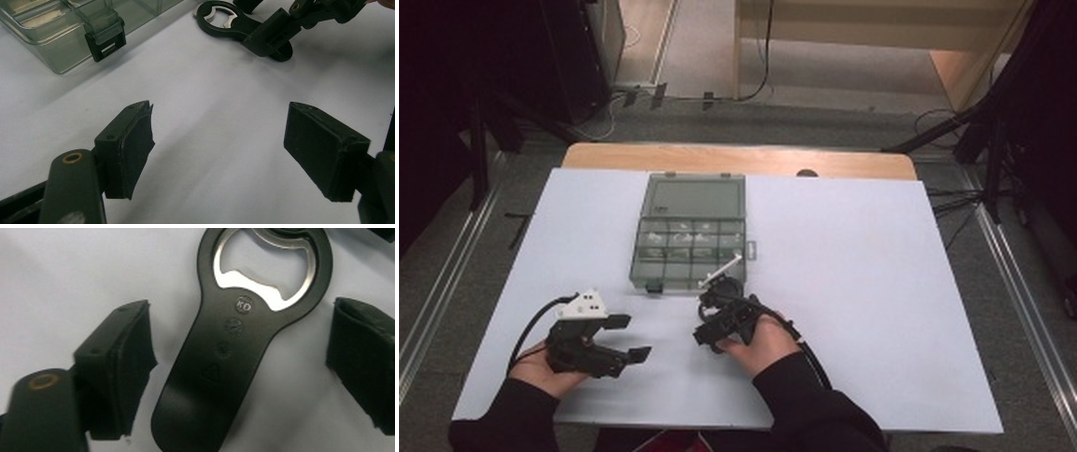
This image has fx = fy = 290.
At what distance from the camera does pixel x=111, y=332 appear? 0.075 metres
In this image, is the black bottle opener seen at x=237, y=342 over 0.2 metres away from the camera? No
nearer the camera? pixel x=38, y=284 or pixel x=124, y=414 Pixel x=124, y=414
